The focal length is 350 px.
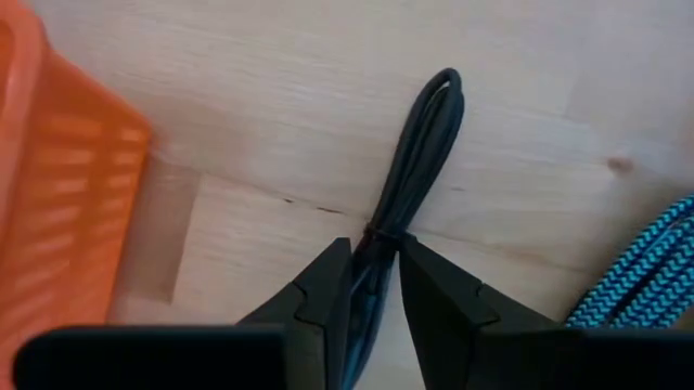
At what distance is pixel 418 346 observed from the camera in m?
0.091

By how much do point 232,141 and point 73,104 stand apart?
0.046 m

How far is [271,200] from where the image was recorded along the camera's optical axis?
4.54 inches

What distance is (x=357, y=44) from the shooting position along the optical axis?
11.1 centimetres

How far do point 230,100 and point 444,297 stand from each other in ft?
0.288

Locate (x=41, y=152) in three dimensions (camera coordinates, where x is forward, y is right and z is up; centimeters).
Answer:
(6.9, -6.0, 0.8)

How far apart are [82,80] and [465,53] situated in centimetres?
10.2

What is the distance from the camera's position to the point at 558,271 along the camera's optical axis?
0.112 meters

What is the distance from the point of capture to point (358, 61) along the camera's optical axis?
112mm

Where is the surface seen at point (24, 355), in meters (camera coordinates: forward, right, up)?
(0.034, -0.031, -0.016)

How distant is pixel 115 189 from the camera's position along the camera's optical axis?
10.1 cm

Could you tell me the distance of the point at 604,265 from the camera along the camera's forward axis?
0.365ft

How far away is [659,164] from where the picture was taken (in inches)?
4.29

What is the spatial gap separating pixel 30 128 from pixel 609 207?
14.9cm
